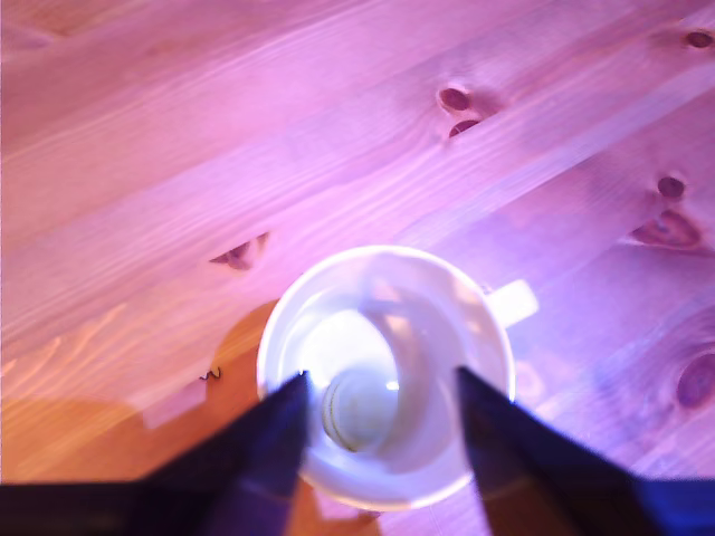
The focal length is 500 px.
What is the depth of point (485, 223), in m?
0.264
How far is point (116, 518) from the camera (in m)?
0.056
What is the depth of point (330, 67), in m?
0.275
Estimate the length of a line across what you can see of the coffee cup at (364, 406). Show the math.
Physical size ≈ 8.5 cm
Opposite edges: (321, 491), (442, 259)
Size in the image = √((442 - 321)² + (491 - 259)²) = 262 px
